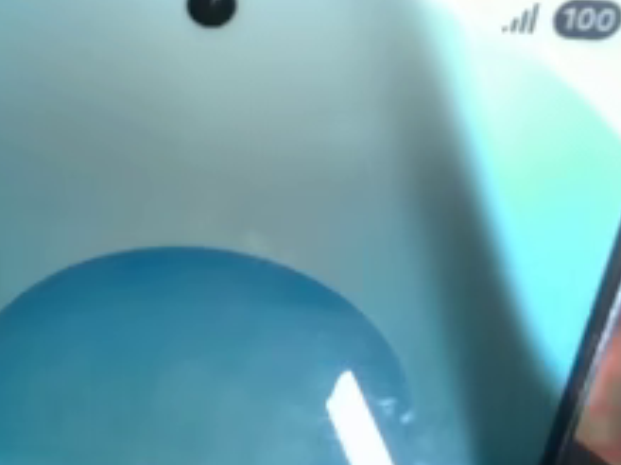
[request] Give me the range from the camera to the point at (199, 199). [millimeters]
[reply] approximately 73 mm
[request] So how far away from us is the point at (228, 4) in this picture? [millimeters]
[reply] approximately 65 mm
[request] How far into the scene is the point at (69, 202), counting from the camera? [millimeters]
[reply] approximately 72 mm
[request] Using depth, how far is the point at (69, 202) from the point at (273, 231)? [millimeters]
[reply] approximately 17 mm
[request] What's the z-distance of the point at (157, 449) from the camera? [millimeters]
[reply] approximately 87 mm
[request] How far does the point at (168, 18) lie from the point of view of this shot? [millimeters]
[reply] approximately 65 mm
